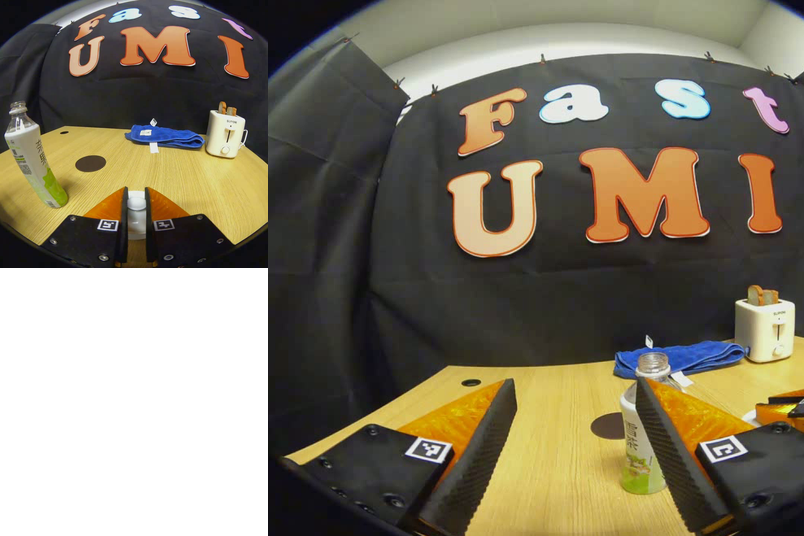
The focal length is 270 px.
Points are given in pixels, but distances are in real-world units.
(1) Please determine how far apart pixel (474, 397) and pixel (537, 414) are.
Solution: About 42.7cm.
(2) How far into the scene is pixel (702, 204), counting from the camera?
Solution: About 64.0cm.
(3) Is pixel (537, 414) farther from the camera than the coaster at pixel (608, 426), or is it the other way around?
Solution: Pixel (537, 414).
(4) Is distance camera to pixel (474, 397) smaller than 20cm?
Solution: Yep.
